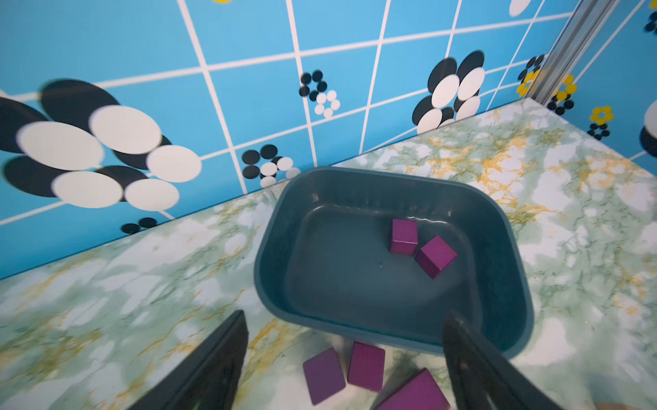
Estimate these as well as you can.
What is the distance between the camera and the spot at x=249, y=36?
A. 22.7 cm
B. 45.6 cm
A
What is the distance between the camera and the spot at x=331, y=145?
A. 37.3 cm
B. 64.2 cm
A
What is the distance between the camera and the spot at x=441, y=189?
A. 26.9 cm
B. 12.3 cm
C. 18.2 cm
A
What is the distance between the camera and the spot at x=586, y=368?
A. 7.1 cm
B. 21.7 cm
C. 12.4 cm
B
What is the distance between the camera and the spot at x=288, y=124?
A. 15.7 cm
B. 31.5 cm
B
